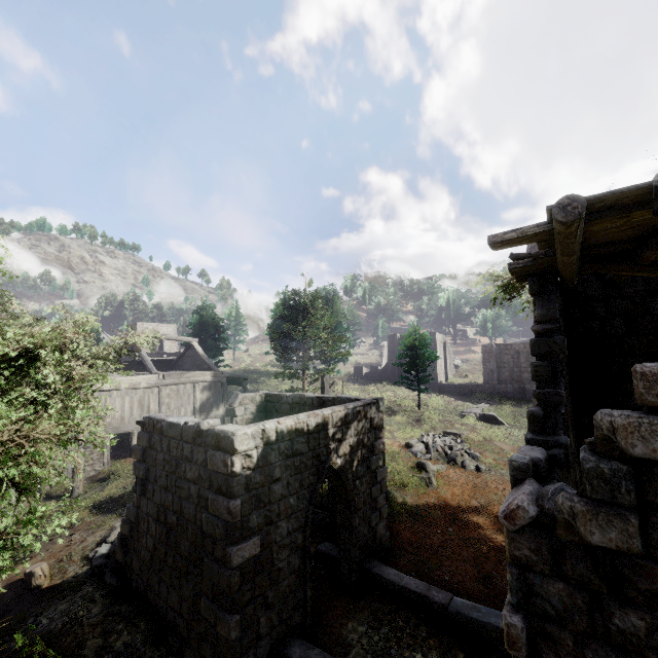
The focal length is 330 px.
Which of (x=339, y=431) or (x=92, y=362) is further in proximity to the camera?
(x=92, y=362)

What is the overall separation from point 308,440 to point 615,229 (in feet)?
23.0

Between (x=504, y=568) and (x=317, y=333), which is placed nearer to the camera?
(x=504, y=568)

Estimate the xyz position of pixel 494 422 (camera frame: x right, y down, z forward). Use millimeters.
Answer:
(13174, 7428, 26266)

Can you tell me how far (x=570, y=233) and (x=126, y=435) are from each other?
1125 inches

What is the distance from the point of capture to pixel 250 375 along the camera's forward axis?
148 feet

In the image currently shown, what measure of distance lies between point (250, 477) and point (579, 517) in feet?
18.0

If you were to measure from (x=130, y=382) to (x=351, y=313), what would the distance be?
129ft

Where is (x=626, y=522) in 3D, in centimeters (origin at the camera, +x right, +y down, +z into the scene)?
(257, 167, 284)

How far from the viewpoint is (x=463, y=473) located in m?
16.4

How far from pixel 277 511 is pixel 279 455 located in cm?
116

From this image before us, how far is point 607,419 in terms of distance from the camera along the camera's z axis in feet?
9.67

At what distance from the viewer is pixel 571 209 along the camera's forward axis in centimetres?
344

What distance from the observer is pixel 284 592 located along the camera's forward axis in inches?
281

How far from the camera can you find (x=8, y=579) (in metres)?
9.99

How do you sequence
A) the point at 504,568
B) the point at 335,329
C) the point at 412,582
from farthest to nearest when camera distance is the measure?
the point at 335,329
the point at 504,568
the point at 412,582

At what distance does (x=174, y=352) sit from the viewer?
1956 inches

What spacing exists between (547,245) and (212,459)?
7028 millimetres

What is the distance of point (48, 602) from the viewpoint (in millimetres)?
8703

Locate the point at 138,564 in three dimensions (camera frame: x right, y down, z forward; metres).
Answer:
(-5.00, 6.18, 8.62)

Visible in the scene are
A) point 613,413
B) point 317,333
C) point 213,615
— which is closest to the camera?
point 613,413

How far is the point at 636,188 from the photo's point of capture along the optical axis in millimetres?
3320

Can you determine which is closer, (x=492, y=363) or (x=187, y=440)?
(x=187, y=440)
